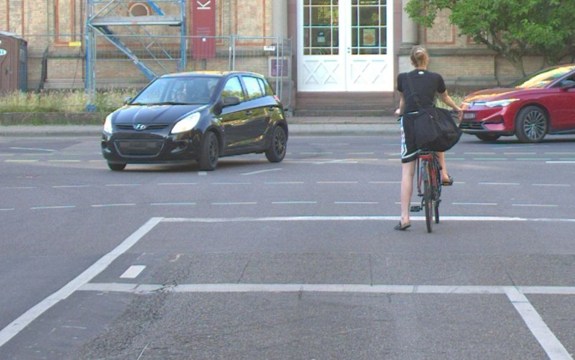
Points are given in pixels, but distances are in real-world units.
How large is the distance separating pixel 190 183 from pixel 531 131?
44.8ft

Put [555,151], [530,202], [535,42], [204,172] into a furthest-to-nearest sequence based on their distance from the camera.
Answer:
[535,42] → [555,151] → [204,172] → [530,202]

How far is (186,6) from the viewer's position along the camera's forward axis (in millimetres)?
57032

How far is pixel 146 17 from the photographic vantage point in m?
54.9

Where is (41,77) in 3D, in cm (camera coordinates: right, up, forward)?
(-671, 279, 5687)

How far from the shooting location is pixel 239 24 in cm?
5689

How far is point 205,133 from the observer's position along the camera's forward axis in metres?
30.8

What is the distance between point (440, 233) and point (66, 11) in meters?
39.6

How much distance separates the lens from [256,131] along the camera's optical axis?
104 ft

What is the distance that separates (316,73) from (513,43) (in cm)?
550

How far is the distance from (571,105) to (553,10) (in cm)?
1254

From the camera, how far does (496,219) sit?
21.0 metres

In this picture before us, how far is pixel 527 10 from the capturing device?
51.8m

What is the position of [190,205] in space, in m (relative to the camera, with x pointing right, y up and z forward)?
(-1.09, -0.28, 23.52)

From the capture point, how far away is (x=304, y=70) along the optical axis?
5628cm

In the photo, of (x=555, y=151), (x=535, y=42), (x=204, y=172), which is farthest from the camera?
(x=535, y=42)

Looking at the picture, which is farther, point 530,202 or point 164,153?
point 164,153

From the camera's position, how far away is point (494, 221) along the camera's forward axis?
20763 millimetres

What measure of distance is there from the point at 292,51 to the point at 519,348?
45.0 m

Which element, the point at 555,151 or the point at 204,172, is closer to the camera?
the point at 204,172

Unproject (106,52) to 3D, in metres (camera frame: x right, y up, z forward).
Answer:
(-4.78, 3.35, 54.87)

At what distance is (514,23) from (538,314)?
40850 millimetres

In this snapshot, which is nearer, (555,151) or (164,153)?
(164,153)
